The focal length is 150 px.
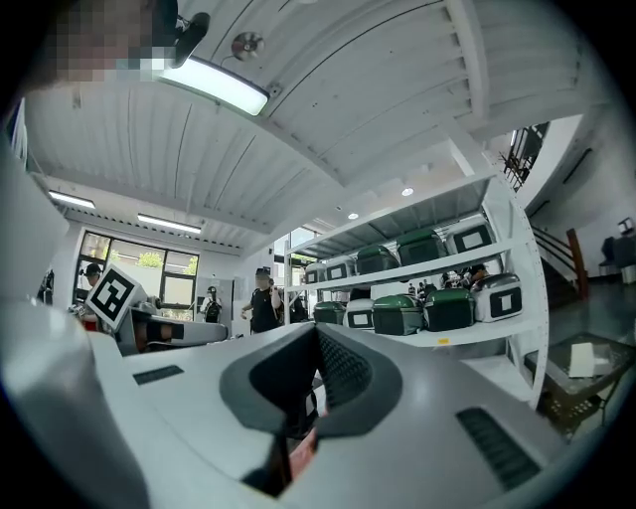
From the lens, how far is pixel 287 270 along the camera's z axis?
164.5cm

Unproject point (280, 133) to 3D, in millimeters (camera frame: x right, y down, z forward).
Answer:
(-366, -1125, 1210)

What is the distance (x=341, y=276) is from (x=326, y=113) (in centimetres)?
155.0

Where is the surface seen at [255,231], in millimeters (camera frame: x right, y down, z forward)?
(-1286, -387, 2919)

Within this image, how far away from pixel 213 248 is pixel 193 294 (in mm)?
1393

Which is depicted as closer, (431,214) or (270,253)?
(431,214)

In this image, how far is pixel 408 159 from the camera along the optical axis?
1.343 m

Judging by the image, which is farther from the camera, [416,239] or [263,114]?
[263,114]

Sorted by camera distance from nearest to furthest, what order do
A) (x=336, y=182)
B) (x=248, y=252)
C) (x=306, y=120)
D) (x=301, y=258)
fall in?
1. (x=306, y=120)
2. (x=336, y=182)
3. (x=248, y=252)
4. (x=301, y=258)

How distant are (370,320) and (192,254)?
459.3cm

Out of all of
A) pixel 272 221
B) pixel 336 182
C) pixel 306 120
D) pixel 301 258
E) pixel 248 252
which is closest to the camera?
pixel 306 120

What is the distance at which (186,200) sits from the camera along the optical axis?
2.028 m

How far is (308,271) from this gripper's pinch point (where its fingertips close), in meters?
1.553

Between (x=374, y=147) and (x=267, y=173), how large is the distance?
4.469 feet

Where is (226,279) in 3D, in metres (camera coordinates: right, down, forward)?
(-2.467, 0.797, 3.580)

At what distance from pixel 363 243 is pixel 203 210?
267.0cm

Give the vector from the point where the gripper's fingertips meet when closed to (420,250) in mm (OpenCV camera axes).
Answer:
(662, -53, 744)

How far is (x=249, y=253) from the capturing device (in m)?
3.896

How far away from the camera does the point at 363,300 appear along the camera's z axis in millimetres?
1189

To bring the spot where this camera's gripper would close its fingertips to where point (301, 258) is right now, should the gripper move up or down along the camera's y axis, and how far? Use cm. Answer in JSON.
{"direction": "down", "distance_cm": 22.5}

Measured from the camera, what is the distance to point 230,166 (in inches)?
62.31

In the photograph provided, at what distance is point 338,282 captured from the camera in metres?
1.127

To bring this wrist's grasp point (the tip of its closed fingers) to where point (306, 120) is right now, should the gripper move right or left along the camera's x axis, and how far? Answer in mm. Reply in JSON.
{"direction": "left", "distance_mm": 110}

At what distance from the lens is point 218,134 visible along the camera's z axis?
3.799ft

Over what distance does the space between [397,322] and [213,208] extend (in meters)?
3.082

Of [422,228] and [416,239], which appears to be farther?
[422,228]

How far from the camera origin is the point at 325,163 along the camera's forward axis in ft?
5.519
